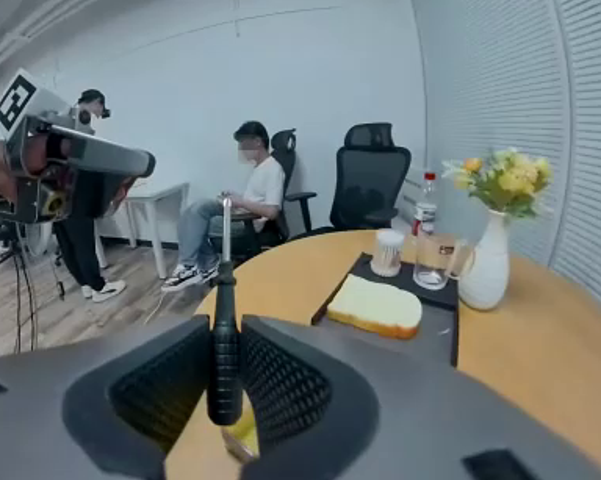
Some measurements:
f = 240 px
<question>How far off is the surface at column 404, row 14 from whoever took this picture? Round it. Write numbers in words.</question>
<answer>Four feet.</answer>
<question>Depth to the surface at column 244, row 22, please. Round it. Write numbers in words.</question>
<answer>Five feet.</answer>
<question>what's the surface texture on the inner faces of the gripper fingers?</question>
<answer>black raised grid or bumpy texture</answer>
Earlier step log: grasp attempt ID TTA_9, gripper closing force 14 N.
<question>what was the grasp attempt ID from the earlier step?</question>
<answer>TTA_9</answer>
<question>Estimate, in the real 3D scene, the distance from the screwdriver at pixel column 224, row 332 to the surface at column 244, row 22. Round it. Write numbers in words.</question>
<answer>Seven feet.</answer>
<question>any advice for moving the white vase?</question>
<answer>Grip it gently around the body and keep it upright so the flowers don't tip it over.</answer>
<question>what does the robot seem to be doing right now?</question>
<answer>holding a slim tool over a table</answer>
